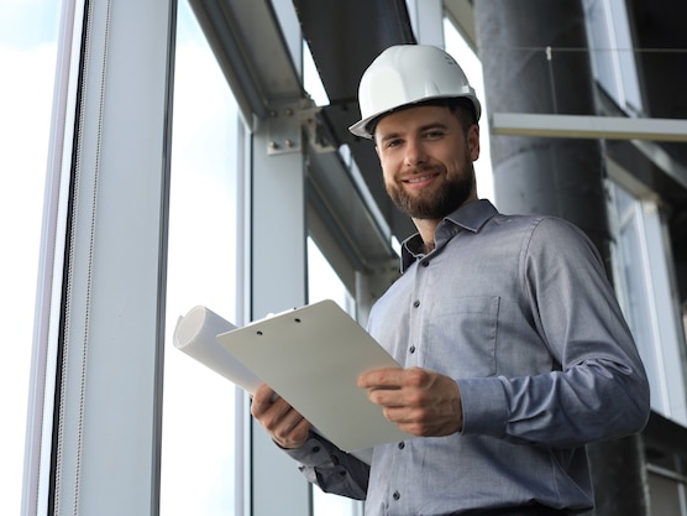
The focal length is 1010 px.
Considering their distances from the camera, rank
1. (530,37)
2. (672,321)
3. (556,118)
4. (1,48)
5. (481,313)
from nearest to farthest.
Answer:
(481,313) < (1,48) < (556,118) < (530,37) < (672,321)

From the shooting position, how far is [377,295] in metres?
6.89

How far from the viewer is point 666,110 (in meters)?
4.86

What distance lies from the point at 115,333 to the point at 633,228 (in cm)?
843

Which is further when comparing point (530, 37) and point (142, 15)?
point (530, 37)

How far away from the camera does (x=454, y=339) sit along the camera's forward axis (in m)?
1.77

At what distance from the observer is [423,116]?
2016mm

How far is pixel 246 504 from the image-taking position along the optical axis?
13.5ft

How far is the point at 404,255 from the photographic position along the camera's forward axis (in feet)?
6.90

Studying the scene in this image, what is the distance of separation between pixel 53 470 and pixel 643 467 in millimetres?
4171

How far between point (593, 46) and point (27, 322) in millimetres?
3997

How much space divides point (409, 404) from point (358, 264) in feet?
17.7

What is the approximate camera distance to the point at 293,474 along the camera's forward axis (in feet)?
13.8

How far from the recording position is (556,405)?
1576 millimetres

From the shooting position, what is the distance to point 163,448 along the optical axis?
2.79m

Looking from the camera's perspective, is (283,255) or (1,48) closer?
(1,48)

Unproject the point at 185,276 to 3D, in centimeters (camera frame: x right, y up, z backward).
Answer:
(-49, -6, -314)

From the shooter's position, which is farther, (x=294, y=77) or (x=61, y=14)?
(x=294, y=77)

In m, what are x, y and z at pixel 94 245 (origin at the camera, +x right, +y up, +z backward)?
(-0.61, 0.03, -2.45)

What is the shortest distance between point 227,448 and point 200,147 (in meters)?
1.09

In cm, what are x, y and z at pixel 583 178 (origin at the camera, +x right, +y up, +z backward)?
(138, 45, -577)

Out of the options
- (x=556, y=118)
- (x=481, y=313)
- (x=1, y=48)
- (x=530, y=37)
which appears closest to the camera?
(x=481, y=313)

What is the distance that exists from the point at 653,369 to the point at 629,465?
10.9 ft
